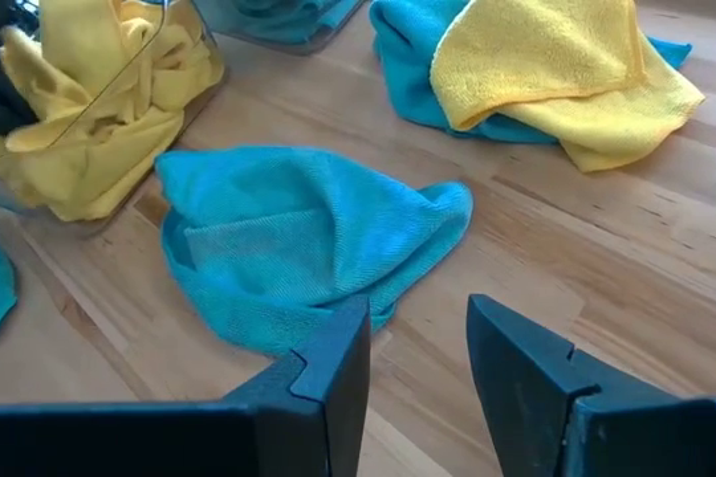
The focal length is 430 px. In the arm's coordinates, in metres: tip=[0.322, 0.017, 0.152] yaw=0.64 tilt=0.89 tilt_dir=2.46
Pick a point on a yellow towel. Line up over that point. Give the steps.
Yellow towel: at (550, 61)
Going straight down, the gripper lands at: (482, 399)
Offset right in the picture ≈ 0.071 m
Offset up in the picture ≈ 0.210 m
Picture right, in the arm's axes = (cos(yaw), sin(yaw)) = (cos(0.64), sin(0.64)) = (0.802, 0.597)
Picture up, in the arm's axes = (-sin(yaw), cos(yaw)) = (-0.597, 0.802)
Move = offset right × picture right + offset up × picture up = 0.071 × (0.802, 0.597) + 0.210 × (-0.597, 0.802) = (-0.068, 0.211) m
New position = tip + move = (0.322, 0.017) + (-0.068, 0.211) = (0.254, 0.228) m
Length of the move = √((-0.068)² + 0.211²) = 0.222 m
Lined up before the move (within 0.02 m)? 0.222 ≥ 0.02, so no
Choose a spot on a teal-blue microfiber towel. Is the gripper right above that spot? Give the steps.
Teal-blue microfiber towel: at (293, 231)
Going straight down, the gripper lands at: (482, 399)
Offset right in the picture ≈ -0.121 m
Offset up in the picture ≈ 0.116 m
Picture right, in the arm's axes = (cos(yaw), sin(yaw)) = (cos(0.64), sin(0.64)) = (0.802, 0.597)
Picture up, in the arm's axes = (-sin(yaw), cos(yaw)) = (-0.597, 0.802)
Move = offset right × picture right + offset up × picture up = -0.121 × (0.802, 0.597) + 0.116 × (-0.597, 0.802) = (-0.166, 0.021) m
New position = tip + move = (0.322, 0.017) + (-0.166, 0.021) = (0.156, 0.038) m
Length of the move = √((-0.166)² + 0.021²) = 0.167 m
Lined up (within 0.02 m)? 0.167 ≥ 0.02, so no
